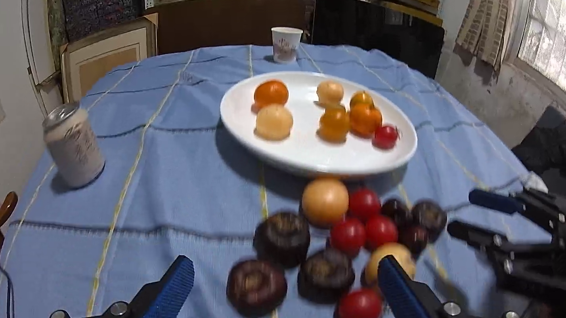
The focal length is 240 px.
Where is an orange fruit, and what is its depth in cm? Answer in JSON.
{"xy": [325, 202], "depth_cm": 20.3}
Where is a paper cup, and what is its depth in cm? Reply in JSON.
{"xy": [285, 44], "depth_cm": 47.7}
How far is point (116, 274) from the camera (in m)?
0.16
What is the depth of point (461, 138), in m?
0.36
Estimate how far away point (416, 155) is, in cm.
30.6
